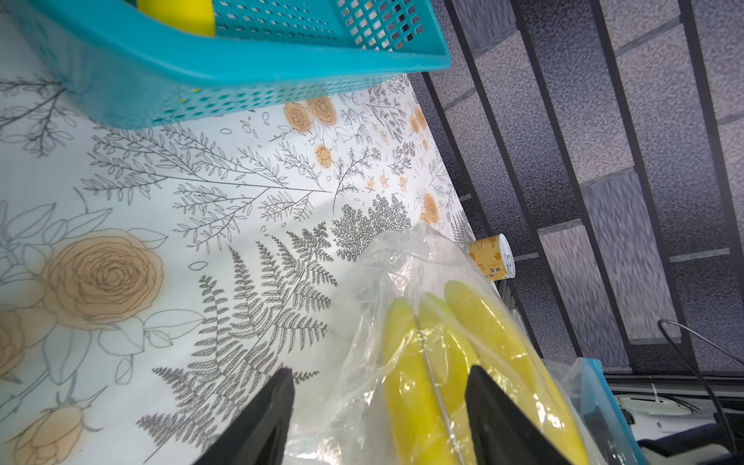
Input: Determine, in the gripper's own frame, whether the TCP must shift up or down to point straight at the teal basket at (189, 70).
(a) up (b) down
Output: (a) up
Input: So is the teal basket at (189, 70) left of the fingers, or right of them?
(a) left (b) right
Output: (a) left
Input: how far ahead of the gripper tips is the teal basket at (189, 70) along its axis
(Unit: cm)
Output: 1.5 centimeters
